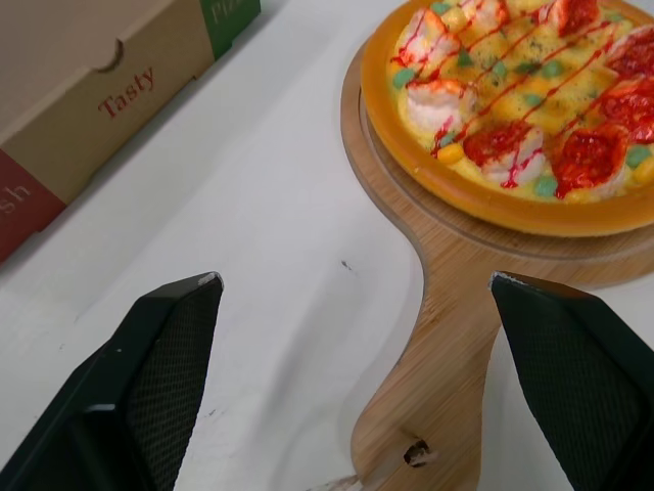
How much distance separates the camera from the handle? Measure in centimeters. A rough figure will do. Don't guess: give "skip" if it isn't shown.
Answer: Maybe 15 centimetres.
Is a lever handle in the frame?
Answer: No
